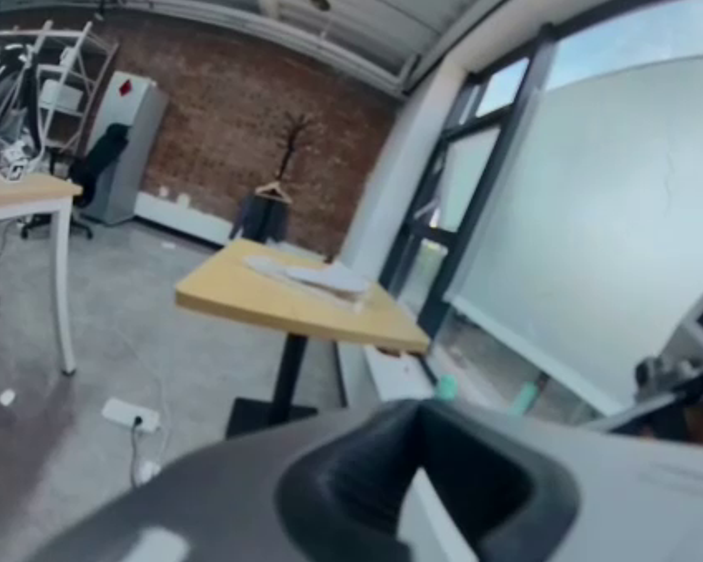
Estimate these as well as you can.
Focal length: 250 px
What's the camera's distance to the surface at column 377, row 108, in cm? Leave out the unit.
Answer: 273.0
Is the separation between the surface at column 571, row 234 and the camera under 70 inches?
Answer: yes
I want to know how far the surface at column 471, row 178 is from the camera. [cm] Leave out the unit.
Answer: 147.5
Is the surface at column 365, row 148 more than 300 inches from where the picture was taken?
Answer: no
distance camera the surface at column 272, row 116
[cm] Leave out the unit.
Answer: 264.4
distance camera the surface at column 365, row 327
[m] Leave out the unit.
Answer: 0.615
